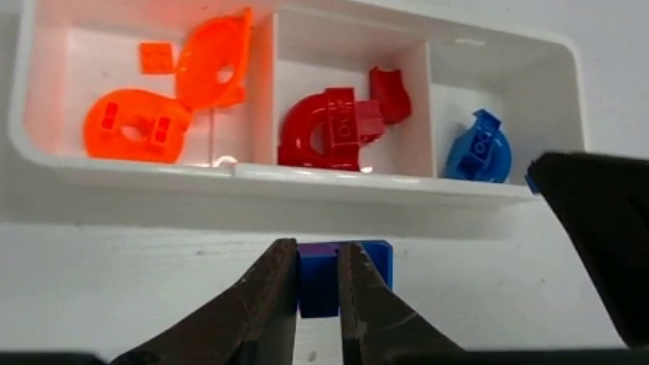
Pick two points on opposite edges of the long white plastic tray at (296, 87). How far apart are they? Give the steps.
Real span ~ 28.0 cm
Edge pixels: (18, 52), (583, 123)
Apparent span = sqrt((583 - 18)**2 + (123 - 52)**2) = 569 px
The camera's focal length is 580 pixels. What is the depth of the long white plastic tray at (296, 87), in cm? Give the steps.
Distance from the camera = focal length * real span / apparent span = 580 * 28.0 / 569 = 28.5 cm
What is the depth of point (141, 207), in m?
0.279
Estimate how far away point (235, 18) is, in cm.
28.4
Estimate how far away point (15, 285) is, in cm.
25.1
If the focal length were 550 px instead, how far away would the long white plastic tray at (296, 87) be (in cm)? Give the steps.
Distance from the camera = focal length * real span / apparent span = 550 * 28.0 / 569 = 27.1 cm
